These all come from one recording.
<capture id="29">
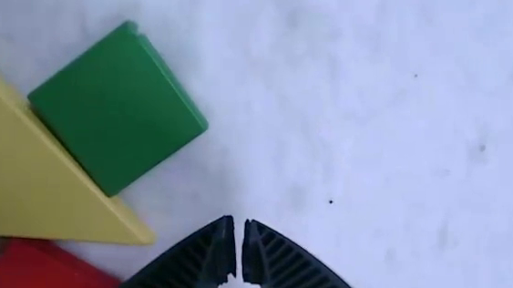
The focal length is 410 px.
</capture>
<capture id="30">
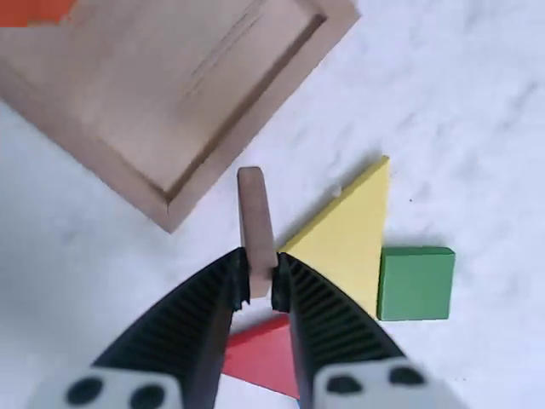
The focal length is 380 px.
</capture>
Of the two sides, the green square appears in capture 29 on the left.
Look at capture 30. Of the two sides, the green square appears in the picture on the right.
